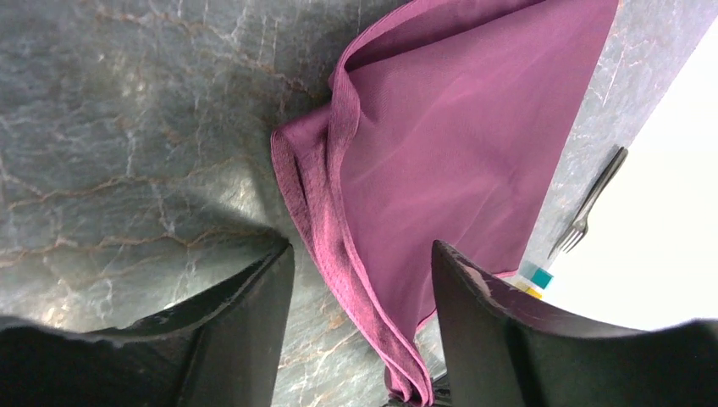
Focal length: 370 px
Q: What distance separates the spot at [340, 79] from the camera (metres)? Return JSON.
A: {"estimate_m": 0.115}
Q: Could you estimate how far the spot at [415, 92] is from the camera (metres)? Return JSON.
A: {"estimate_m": 0.144}
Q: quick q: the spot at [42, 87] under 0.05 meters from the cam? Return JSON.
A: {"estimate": false}
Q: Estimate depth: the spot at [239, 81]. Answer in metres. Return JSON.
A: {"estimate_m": 0.102}
